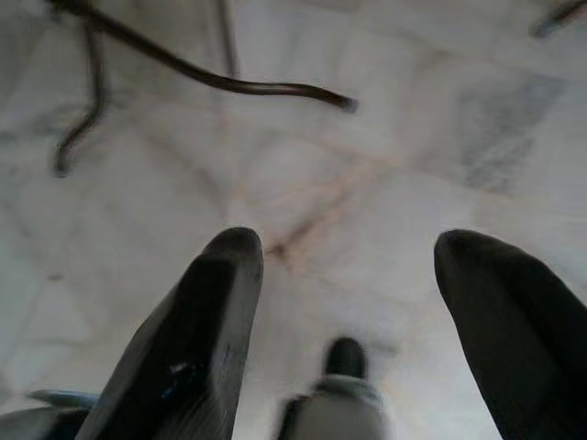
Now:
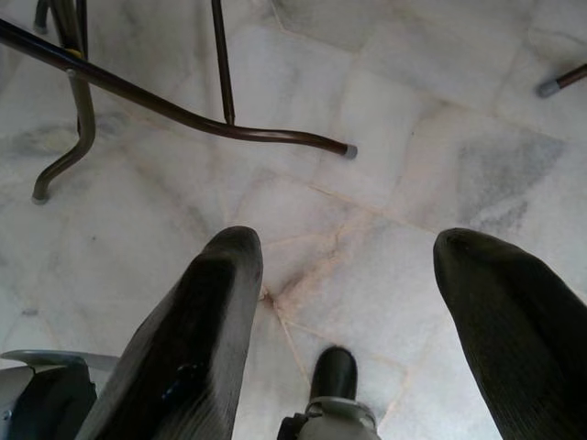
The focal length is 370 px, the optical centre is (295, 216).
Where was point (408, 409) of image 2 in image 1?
[420, 345]
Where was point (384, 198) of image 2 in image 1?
[387, 147]
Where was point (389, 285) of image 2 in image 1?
[395, 229]
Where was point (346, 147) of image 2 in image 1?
[347, 100]
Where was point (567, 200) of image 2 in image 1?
[570, 135]
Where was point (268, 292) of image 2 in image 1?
[278, 243]
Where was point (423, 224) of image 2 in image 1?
[426, 168]
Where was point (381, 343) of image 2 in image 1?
[390, 284]
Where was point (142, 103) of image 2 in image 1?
[148, 55]
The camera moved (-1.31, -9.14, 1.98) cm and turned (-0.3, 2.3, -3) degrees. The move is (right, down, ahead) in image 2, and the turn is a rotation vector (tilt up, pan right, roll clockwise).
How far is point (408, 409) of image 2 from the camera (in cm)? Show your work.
Same point in image 1: (420, 345)
Lens distortion: small
Corrected for the turn = (420, 345) rotated by (0.3, -2.3, 3) degrees = (397, 347)
Shift in y = 347 - 409 = -62 px
Pixels from centre = 347 - 216 = 131 px
Depth = (focal length · move down - pixels from centre · move ahead) / shift = (370 · (-9.14) - 131 · 1.98) / (-62) = (-3381.8 - 259.38) / (-62) = -3641.18 / (-62) = 58.7 cm
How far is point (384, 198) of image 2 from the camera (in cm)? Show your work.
Same point in image 1: (387, 147)
Lens distortion: small
Corrected for the turn = (387, 147) rotated by (0.3, -2.3, 3) degrees = (375, 150)
Shift in y = 150 - 198 = -48 px
Pixels from centre = 150 - 216 = -66 px
Depth = (focal length · move down - pixels from centre · move ahead) / shift = (370 · (-9.14) - (-66) · 1.98) / (-48) = (-3381.8 - (-130.68)) / (-48) = -3251.12 / (-48) = 67.7 cm
